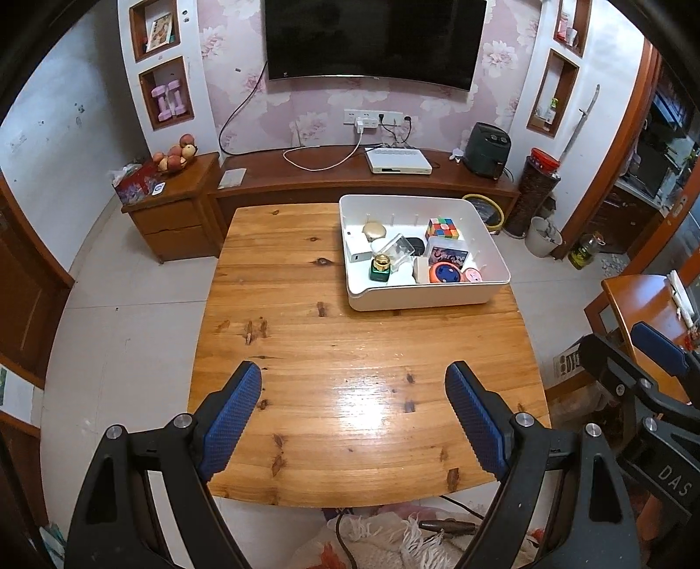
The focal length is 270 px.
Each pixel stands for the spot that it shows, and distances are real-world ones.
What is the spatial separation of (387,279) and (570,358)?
3.834 feet

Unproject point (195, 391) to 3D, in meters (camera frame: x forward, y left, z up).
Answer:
(0.383, 0.264, -0.168)

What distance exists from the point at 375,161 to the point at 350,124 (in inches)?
12.51

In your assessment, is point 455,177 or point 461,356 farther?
point 455,177

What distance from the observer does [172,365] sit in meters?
1.023

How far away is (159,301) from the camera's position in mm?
1207

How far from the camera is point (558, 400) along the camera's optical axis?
77.3cm

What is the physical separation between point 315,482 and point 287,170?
1.322m

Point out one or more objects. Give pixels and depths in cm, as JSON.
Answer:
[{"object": "colour cube", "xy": [443, 229], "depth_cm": 54.5}, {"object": "white bin", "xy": [497, 266], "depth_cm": 48.2}, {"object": "orange disc", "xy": [445, 273], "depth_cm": 50.2}, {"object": "wooden table", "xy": [306, 363], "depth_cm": 42.8}, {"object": "green gold-capped bottle", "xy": [379, 267], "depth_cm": 50.2}, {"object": "round tan case", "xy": [373, 230], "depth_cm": 58.3}]

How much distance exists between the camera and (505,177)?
54.37 inches

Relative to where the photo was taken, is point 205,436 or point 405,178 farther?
point 405,178

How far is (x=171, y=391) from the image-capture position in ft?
3.136

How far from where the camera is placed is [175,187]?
1.009 m

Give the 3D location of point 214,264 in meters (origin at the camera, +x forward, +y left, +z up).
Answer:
(1.353, 0.756, 0.162)

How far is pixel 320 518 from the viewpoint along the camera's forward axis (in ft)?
2.351

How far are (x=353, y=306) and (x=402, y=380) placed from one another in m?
0.152

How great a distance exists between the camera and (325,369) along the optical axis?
0.425 metres

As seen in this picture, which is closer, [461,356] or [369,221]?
[461,356]
